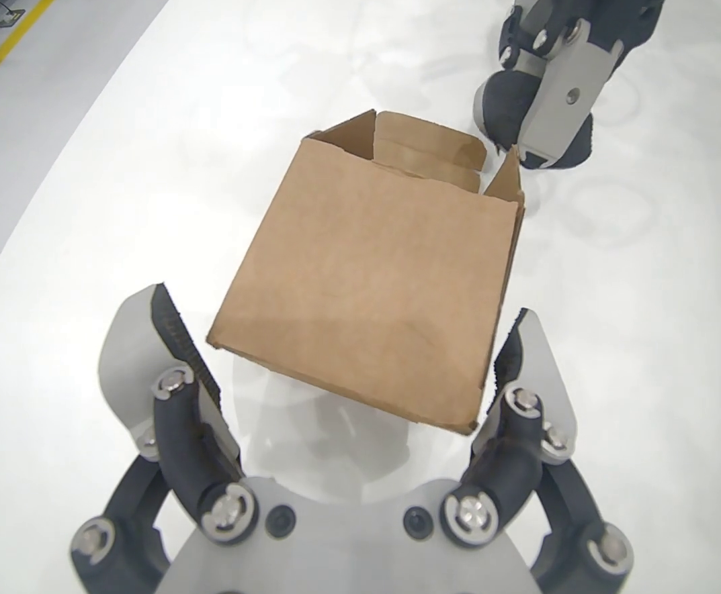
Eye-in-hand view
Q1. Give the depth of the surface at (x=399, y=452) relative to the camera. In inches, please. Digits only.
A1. 6.1

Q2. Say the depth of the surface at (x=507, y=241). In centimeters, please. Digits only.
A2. 11.1

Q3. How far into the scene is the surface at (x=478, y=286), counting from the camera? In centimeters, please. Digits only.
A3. 10.2

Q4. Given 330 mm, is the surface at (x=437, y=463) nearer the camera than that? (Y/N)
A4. Y

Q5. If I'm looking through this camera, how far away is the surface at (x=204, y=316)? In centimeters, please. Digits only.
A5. 17.4

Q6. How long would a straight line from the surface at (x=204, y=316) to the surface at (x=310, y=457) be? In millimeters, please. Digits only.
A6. 93

